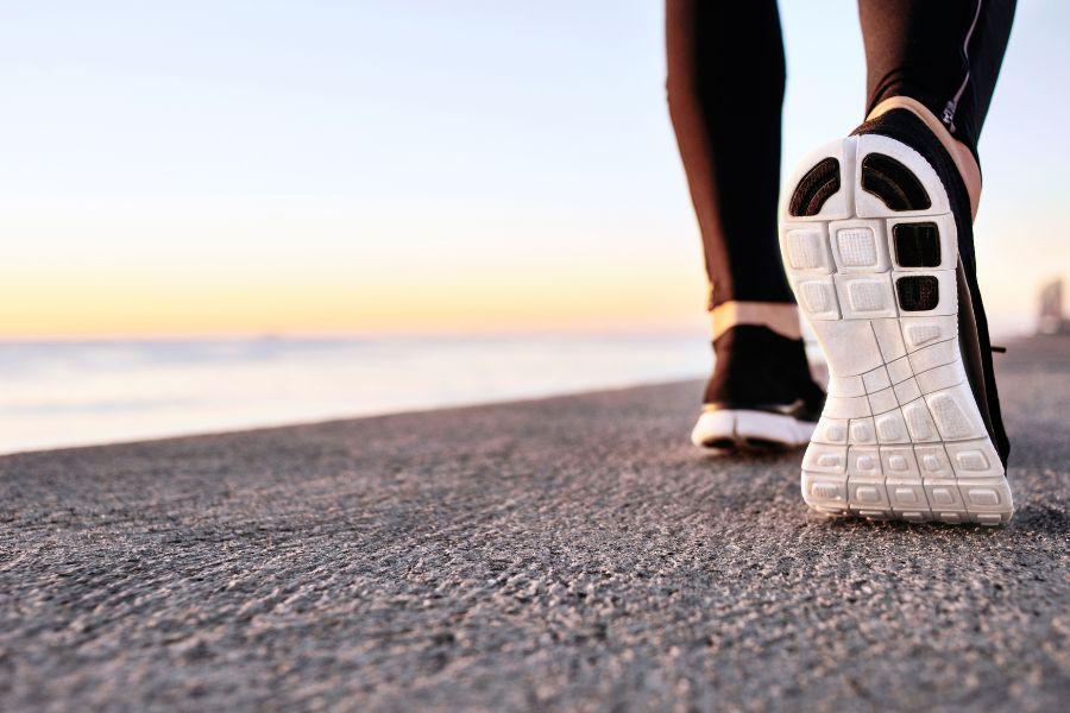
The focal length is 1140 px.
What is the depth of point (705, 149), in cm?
88.5
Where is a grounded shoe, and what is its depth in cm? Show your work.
Pixel: (894, 330)
Edge pixels: (866, 124), (923, 519)
Span in the image = √((923 - 866)² + (519 - 124)²) = 399 px
Actual span ≈ 22.0 cm
Depth = focal length · actual span / span in the image = 1140 · 22.0 / 399 = 62.9 cm
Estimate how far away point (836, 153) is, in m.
0.617
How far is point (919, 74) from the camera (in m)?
0.673
